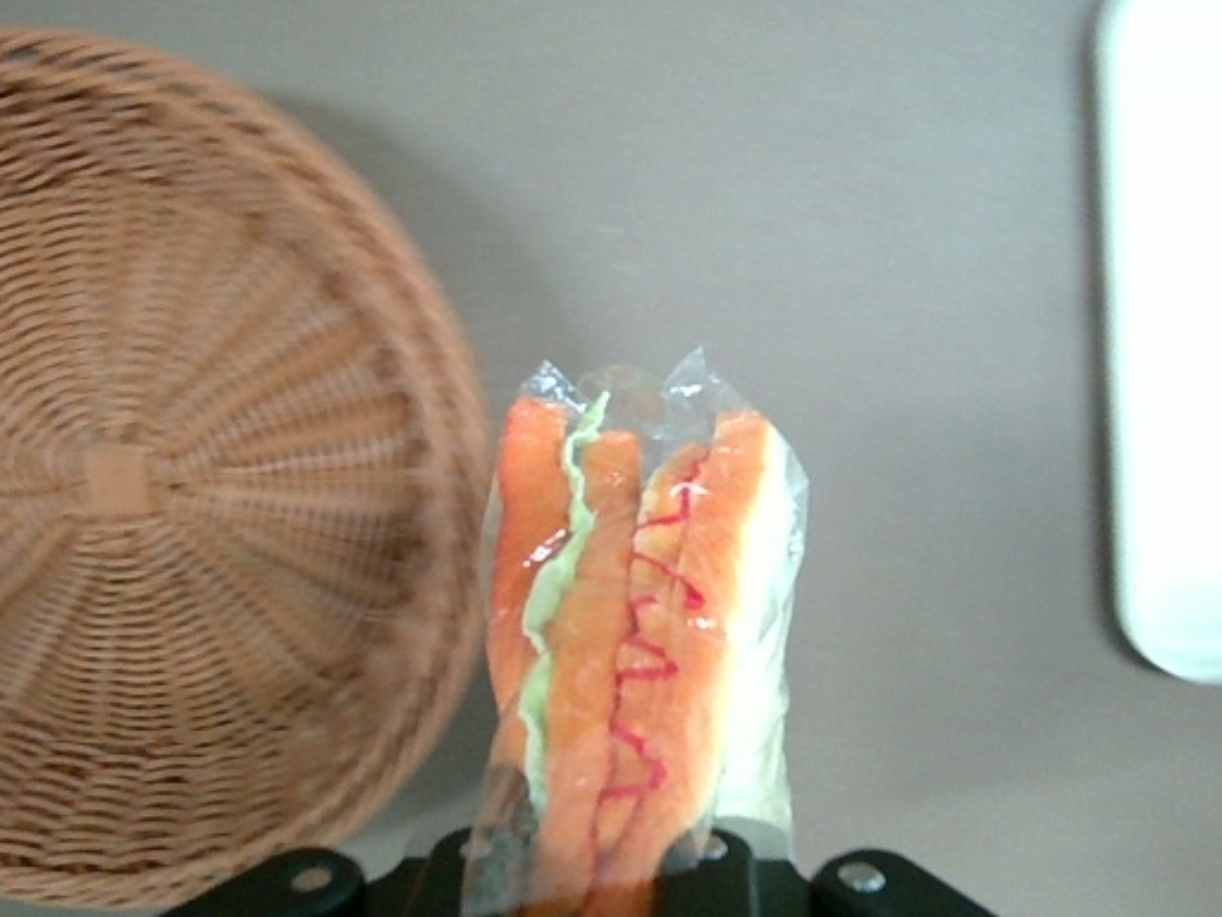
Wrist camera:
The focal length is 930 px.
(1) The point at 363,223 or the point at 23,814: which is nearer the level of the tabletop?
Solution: It's the point at 23,814.
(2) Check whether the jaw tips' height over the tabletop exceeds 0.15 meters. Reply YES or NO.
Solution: YES.
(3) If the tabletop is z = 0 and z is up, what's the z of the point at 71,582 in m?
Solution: It's 0.016 meters up.
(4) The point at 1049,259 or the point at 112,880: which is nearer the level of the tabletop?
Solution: The point at 1049,259 is lower.
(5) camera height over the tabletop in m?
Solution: It's 0.350 meters up.
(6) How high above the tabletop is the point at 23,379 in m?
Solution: Its height is 0.016 meters.
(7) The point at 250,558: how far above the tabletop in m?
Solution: Its height is 0.016 meters.
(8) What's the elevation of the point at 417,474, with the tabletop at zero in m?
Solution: It's 0.017 meters up.
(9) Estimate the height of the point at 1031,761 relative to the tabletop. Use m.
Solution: Its height is 0.000 meters.
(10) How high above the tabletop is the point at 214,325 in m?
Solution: It's 0.017 meters up.
